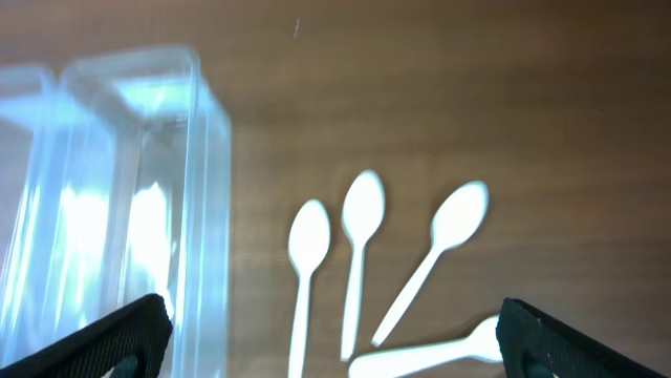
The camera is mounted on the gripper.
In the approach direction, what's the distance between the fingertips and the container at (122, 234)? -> 9 inches
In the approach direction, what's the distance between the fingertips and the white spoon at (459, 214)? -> 8 inches
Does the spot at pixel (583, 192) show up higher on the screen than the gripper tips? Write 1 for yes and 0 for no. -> 1
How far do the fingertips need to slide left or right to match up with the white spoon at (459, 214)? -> Right: 5 inches
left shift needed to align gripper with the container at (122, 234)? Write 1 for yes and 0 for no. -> 1
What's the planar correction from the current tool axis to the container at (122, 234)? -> Left: 9 inches / down: 5 inches
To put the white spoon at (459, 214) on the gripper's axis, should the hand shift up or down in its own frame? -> Down
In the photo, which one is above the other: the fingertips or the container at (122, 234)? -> The container at (122, 234)
